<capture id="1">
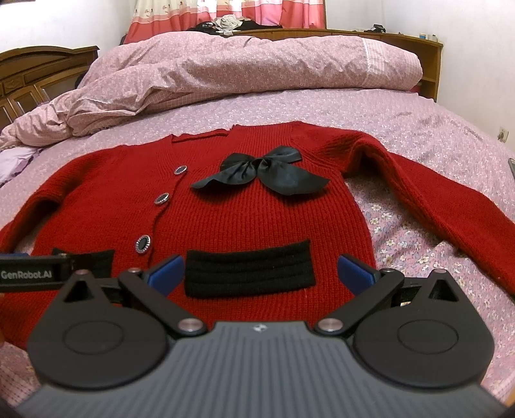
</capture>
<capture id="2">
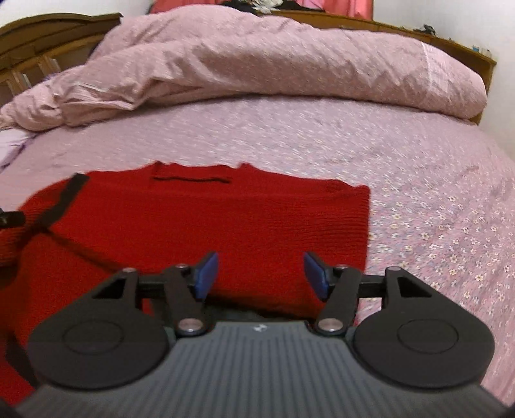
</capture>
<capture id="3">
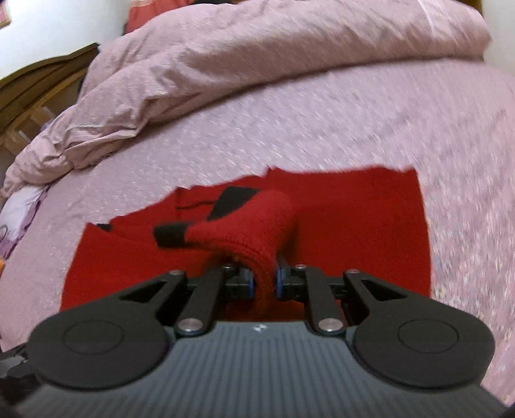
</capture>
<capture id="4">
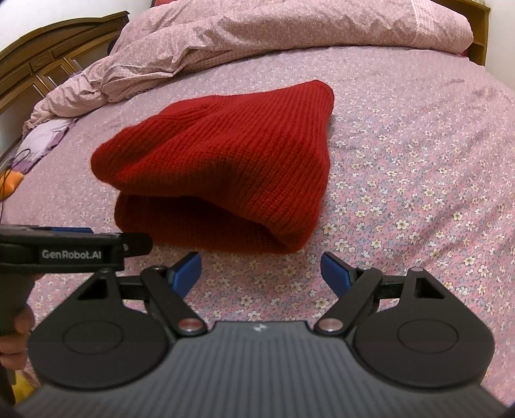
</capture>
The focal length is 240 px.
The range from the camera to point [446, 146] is 23.8 centimetres.
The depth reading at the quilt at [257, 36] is 58.7 centimetres.
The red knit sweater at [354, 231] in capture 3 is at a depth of 19.3 centimetres.
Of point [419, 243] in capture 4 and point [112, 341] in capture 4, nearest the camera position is point [112, 341] in capture 4.
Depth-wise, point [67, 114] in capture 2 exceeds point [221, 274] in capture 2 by 35.1 centimetres.
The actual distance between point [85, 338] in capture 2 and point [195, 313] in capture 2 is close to 3.4 centimetres.
